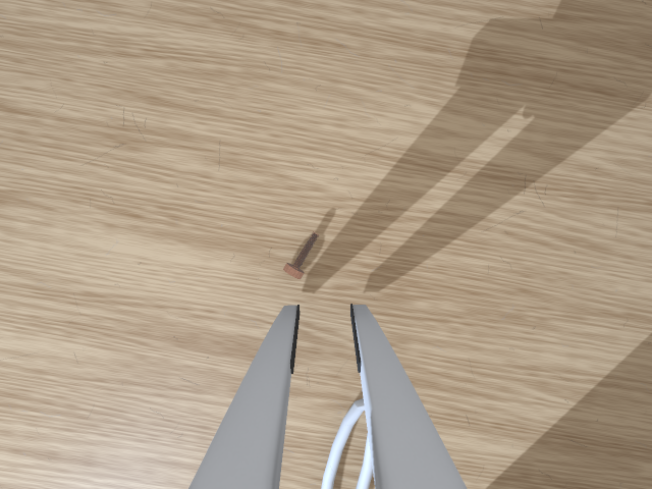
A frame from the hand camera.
In the photo, the bolt is found to the left of the gripper.
To reach the surface at <60, 187>, the hand has to go left.
The along-axis distance from the fingertips to the bolt works out to 0.010m.
Compared with the jaws, the surface at <523, 193> is off to the right.
The along-axis distance from the fingertips to the surface at <54, 64> works out to 0.057m.
Depth-wise, along the approach, the surface at <60, 187> lies in front of the fingers by 0.031m.
The lateral offset of the surface at <54, 64> from the gripper fingertips is 0.129m left.
The distance from the camera to the surface at <523, 193> is 0.133m.
